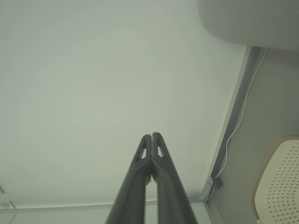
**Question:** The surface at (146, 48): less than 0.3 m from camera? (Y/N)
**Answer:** N

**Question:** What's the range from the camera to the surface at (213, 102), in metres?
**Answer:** Roughly 0.723 m

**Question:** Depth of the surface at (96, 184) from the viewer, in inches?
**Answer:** Roughly 33.7 in

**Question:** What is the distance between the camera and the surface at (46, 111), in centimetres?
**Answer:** Roughly 63.9 cm

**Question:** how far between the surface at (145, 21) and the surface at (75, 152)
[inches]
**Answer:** Roughly 25.5 in

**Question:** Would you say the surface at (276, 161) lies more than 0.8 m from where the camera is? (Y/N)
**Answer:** N

